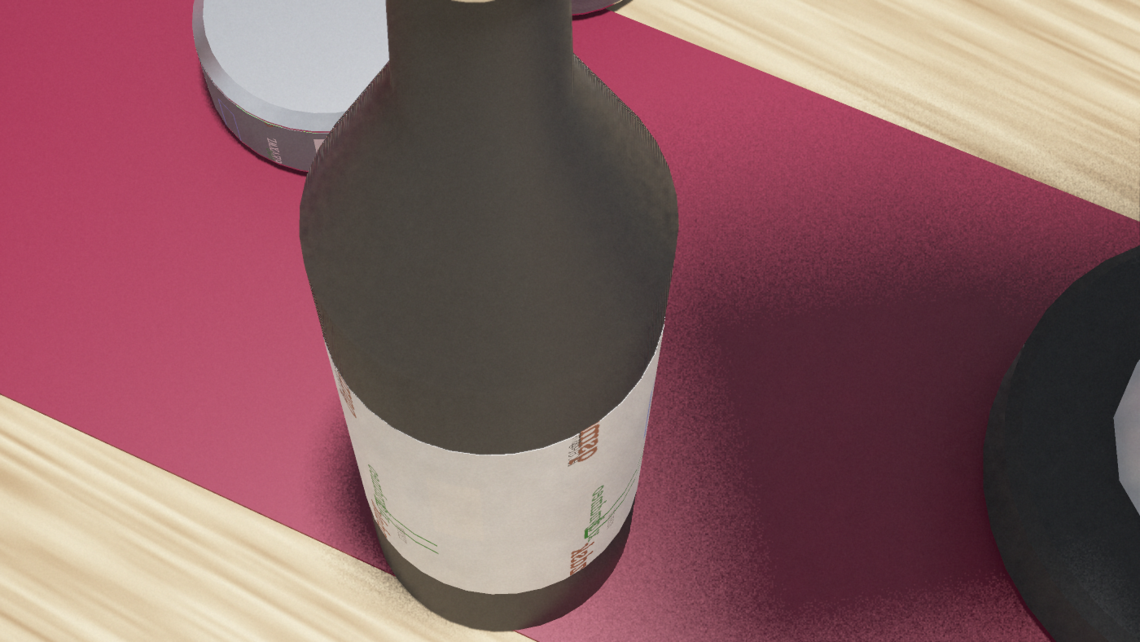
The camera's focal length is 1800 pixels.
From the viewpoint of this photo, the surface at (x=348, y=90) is 0.547 metres away.
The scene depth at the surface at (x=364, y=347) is 0.348 metres.
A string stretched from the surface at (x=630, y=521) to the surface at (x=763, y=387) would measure 0.065 metres.
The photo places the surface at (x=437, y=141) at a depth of 0.305 metres.
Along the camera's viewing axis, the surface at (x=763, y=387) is 0.548 metres out.
